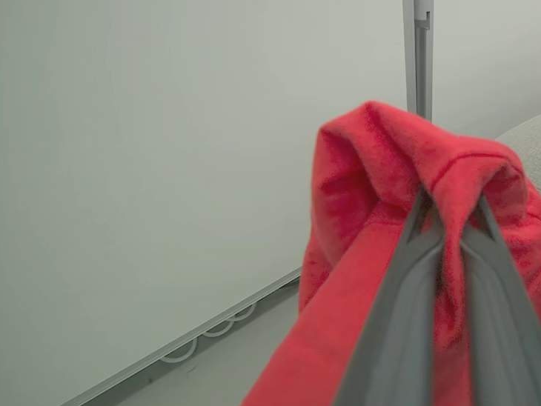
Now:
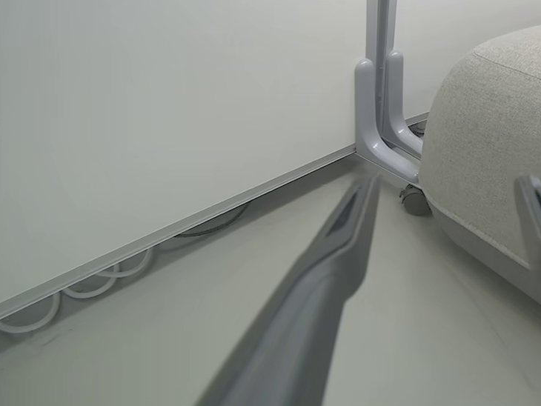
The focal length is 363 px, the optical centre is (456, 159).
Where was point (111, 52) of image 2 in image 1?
[234, 178]
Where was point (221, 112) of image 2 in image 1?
[304, 202]
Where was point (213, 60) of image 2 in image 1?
[297, 169]
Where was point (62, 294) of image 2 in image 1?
[198, 333]
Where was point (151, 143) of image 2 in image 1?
[258, 231]
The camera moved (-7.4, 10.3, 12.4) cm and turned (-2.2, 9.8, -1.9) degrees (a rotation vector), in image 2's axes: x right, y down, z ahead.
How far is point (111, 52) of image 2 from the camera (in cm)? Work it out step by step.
Same point in image 1: (234, 178)
Lens distortion: too large to triangulate
Depth by eye ~ 34.5 cm
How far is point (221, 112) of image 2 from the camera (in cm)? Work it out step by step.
Same point in image 1: (304, 202)
Lens distortion: small
Without the rotation = (304, 202) rotated by (2.2, -9.8, 1.9) degrees = (224, 185)
Disparity in y = 185 - 112 = 73 px
Pixels from centre = 185 - 159 = 26 px
Depth = (focal length * move down - pixels from centre * move ahead) / disparity = (363 * 10.3 - 26 * 12.4) / 73 = (3738.9 - 322.4) / 73 = 3416.5 / 73 = 46.8 cm
